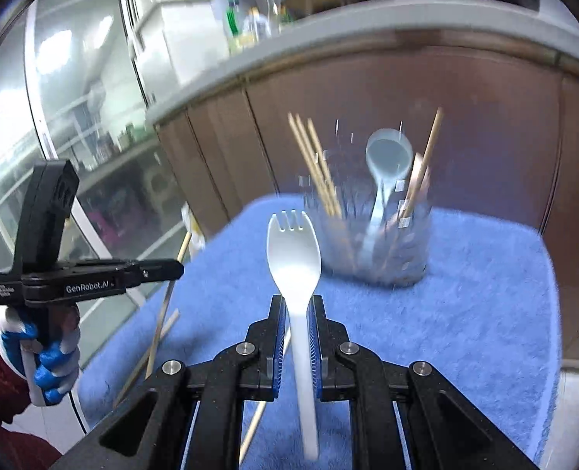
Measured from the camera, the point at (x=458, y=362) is 5.9 inches away.
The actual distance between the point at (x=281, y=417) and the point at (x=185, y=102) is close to 27.2 inches.
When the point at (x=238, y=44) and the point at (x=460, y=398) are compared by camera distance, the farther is the point at (x=238, y=44).
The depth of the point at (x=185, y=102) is 20.8 inches.
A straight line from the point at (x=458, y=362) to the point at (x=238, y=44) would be 32.6 inches long.
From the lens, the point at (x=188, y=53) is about 18.9 inches away.
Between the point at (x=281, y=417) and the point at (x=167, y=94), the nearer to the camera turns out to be the point at (x=281, y=417).
